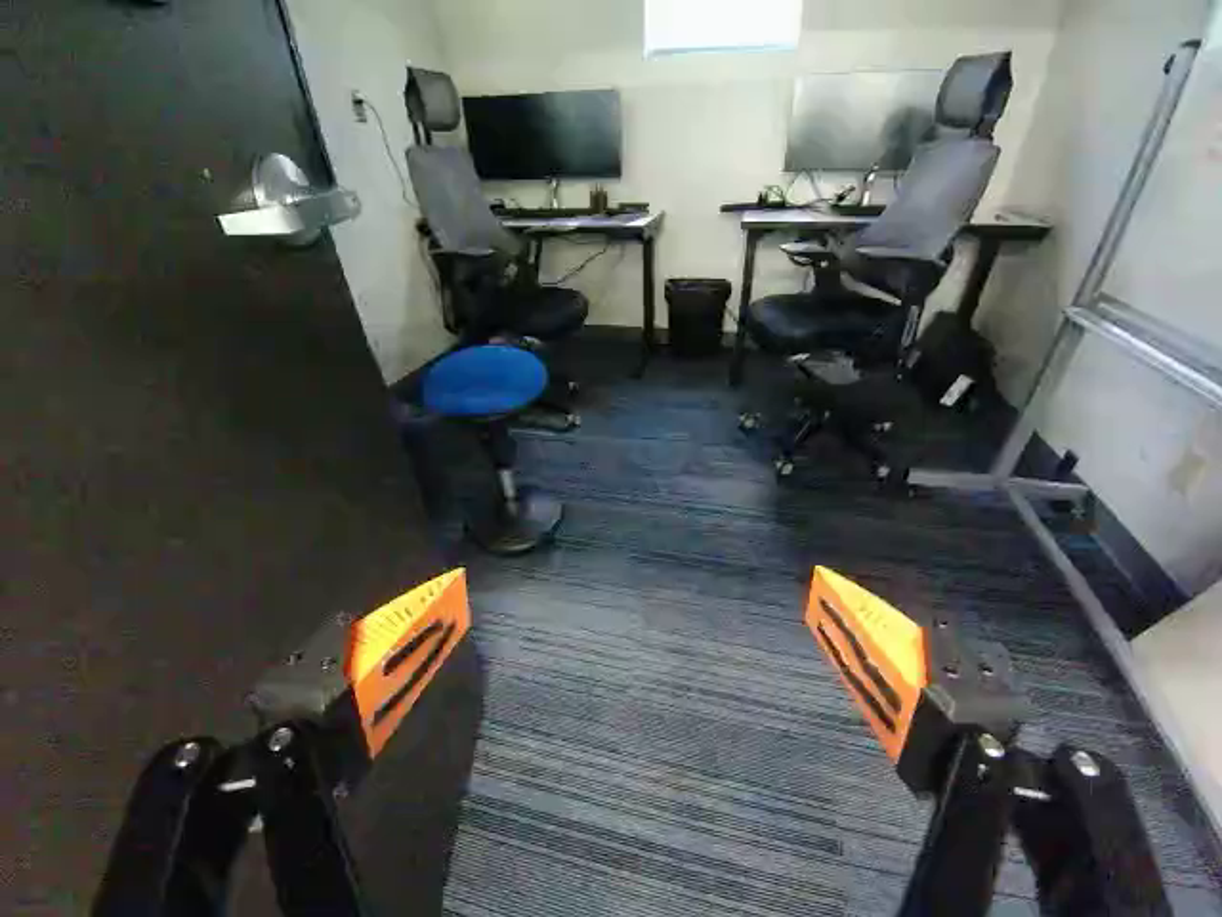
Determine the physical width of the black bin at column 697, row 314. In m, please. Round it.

0.3 m

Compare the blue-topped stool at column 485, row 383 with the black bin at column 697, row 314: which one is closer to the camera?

the blue-topped stool

